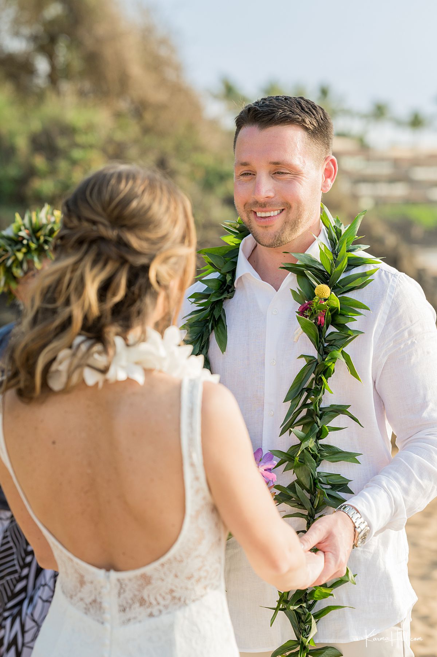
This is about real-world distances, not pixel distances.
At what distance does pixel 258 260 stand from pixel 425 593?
16.7 ft

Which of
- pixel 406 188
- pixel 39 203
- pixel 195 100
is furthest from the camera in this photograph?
pixel 406 188

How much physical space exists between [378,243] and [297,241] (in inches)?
555

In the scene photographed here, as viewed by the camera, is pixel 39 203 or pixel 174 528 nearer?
pixel 174 528

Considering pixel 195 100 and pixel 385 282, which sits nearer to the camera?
pixel 385 282

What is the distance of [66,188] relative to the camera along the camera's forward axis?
12828 millimetres

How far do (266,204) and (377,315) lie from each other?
0.64m

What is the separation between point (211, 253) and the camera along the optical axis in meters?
2.90

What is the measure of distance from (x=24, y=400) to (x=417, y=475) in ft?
4.58

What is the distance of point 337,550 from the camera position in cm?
206

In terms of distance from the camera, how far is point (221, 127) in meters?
19.0

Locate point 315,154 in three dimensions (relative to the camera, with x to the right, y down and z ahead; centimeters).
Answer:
(41, -73, 263)

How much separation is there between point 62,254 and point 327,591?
4.98 ft

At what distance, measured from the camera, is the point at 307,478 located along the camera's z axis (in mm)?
2322

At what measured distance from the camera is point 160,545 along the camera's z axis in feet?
5.19

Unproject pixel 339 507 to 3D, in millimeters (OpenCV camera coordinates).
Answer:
(424, 627, 2203)

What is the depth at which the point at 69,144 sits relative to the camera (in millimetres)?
13516

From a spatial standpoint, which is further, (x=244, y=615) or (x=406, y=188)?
(x=406, y=188)

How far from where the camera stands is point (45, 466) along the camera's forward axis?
1.61 metres

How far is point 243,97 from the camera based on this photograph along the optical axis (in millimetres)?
3590

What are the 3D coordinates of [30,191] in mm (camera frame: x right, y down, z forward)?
(-3854, -2807, 12883)

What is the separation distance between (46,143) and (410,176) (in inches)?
2240

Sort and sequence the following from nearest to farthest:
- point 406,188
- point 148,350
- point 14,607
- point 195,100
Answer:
point 148,350, point 14,607, point 195,100, point 406,188
